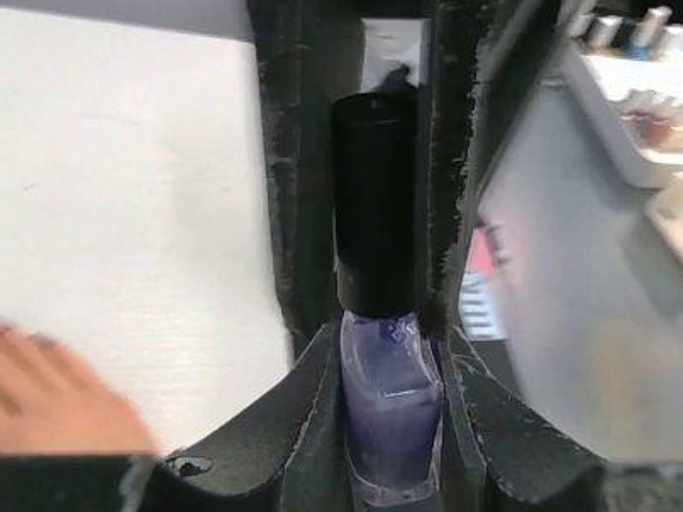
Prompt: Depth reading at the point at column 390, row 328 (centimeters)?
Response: 11.0

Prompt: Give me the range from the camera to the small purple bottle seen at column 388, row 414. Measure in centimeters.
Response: 10.8

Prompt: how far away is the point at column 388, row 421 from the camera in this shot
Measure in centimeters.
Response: 10.9

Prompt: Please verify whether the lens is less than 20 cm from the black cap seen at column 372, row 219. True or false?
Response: True

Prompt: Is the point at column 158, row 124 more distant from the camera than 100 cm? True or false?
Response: False

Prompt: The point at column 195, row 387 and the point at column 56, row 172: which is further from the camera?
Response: point at column 56, row 172

